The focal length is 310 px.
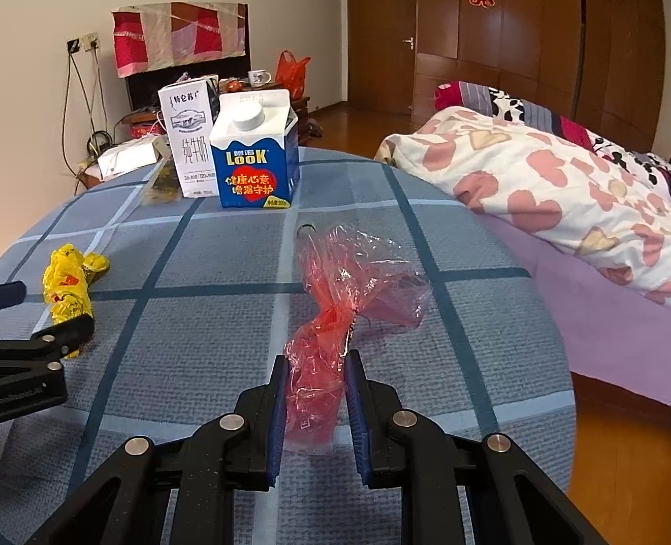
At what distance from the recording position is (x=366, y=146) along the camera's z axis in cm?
242.4

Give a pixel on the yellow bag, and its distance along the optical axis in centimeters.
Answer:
[65,285], 16.7 centimeters

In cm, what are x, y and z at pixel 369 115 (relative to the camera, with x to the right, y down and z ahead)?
(41.8, -184.7, 335.4)

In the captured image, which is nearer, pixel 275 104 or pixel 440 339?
pixel 440 339

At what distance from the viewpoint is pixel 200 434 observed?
0.221 feet

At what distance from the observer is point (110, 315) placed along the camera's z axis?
0.609 feet

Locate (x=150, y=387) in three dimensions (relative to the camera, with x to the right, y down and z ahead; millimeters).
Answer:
(-104, 65, 147)

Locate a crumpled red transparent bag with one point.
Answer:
[343,296]

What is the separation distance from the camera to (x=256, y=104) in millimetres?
246

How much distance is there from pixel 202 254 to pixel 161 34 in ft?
5.067

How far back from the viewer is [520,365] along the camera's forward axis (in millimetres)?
152

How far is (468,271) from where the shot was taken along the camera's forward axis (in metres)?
0.217

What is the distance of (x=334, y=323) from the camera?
140mm

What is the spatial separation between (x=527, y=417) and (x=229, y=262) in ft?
0.739

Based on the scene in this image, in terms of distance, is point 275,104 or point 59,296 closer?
point 59,296

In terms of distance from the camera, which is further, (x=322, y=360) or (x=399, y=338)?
(x=399, y=338)

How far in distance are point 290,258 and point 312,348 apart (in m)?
0.115

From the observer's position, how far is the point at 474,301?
0.193 m

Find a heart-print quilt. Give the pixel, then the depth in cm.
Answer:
(571, 194), 48.6 cm

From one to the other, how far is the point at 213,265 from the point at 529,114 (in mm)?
1531
